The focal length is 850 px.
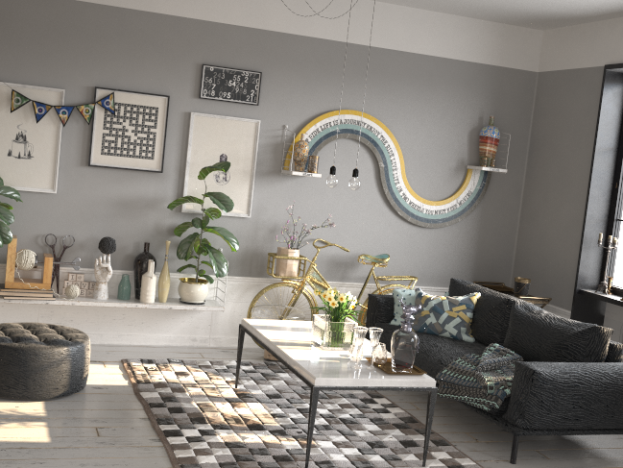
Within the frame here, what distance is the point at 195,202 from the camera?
665cm

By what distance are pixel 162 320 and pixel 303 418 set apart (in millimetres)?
1987

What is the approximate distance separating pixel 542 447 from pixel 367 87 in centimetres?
334

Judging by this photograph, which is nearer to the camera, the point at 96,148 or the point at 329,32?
the point at 96,148

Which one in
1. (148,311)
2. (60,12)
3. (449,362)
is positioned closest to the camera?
(449,362)

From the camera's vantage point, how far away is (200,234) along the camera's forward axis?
6.64 metres

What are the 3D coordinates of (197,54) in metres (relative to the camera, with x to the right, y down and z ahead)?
(-0.91, -1.42, 6.70)

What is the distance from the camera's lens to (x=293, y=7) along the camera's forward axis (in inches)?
273

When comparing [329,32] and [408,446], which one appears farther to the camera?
[329,32]

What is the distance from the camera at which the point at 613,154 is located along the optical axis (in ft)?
23.0

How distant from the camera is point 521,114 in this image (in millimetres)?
7788

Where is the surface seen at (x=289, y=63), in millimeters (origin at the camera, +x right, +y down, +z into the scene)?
(-182, -1398, 6972)

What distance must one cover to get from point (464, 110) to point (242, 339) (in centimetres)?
316

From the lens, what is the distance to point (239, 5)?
266 inches

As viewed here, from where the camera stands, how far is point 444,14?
7402mm

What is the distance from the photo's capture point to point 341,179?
7.26 m

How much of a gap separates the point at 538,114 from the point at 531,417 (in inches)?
143

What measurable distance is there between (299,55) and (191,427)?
11.1ft

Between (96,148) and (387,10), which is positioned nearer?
(96,148)

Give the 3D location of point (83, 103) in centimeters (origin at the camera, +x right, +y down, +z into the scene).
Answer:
(-175, -100, 645)

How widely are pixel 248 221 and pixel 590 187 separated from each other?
9.22ft

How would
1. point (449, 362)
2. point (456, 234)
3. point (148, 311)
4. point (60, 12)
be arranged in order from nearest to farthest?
point (449, 362) < point (60, 12) < point (148, 311) < point (456, 234)

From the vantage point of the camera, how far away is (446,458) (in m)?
4.88
